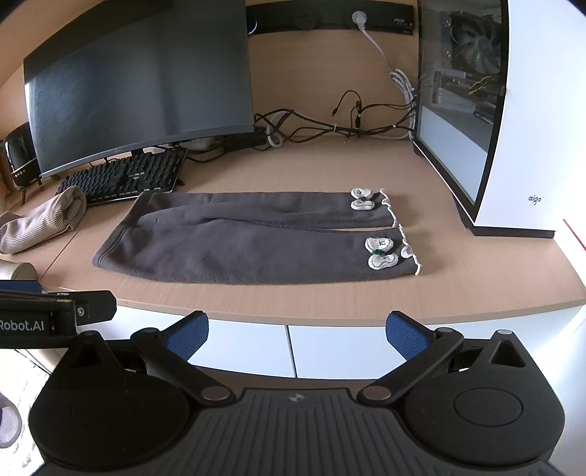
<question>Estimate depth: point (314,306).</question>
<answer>11.4 in</answer>
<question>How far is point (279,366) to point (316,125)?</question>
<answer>22.8 in</answer>
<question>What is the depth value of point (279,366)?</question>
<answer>14.5 in</answer>
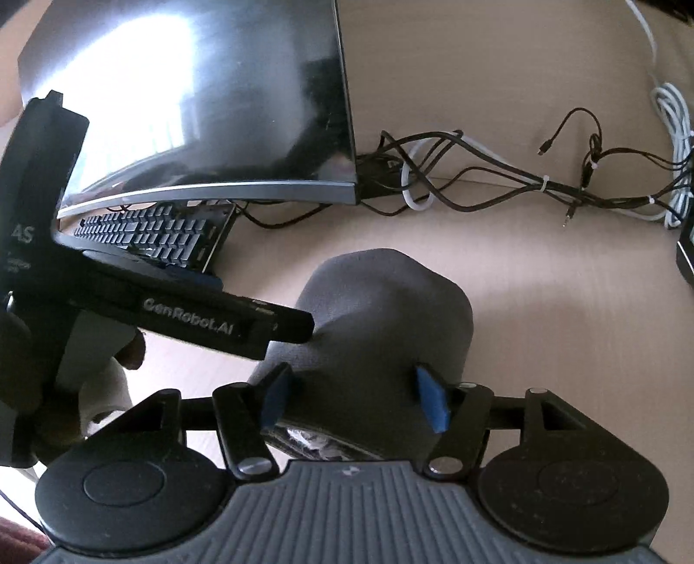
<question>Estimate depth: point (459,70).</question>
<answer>11.3 in</answer>
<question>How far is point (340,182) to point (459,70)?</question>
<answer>8.8 in</answer>
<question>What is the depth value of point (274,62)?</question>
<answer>7.1 in</answer>
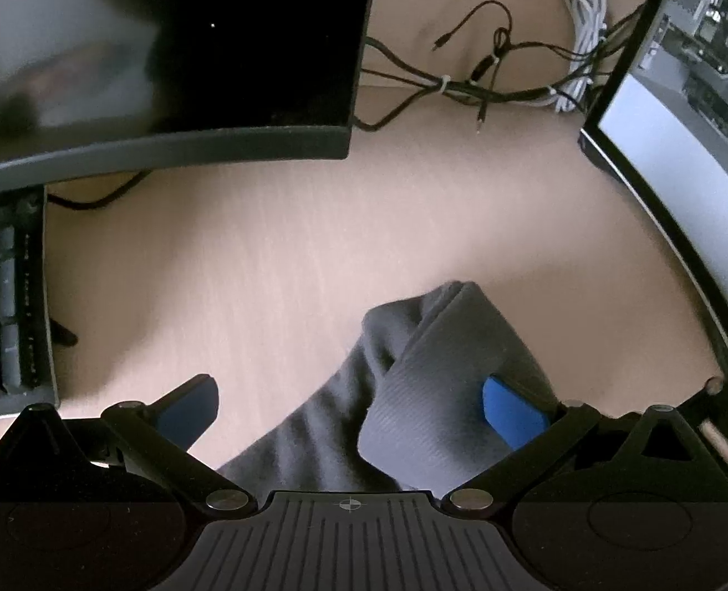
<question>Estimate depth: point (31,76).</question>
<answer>4.4 in</answer>
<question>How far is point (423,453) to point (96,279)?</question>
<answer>8.6 in</answer>
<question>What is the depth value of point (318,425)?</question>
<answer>8.0 in</answer>
